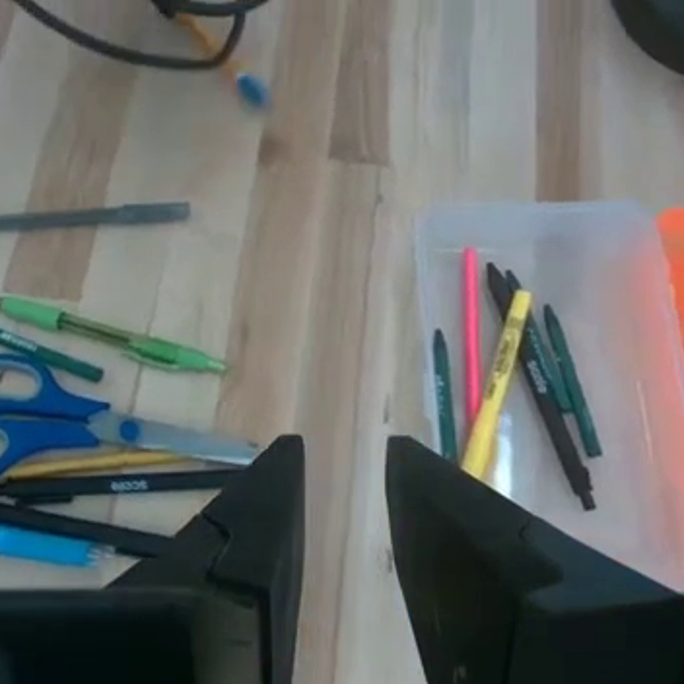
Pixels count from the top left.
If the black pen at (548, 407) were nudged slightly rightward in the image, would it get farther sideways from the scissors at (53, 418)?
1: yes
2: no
1
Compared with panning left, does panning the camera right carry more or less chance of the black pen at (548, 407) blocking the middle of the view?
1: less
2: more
2
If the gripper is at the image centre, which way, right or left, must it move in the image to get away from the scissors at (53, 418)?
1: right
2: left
1
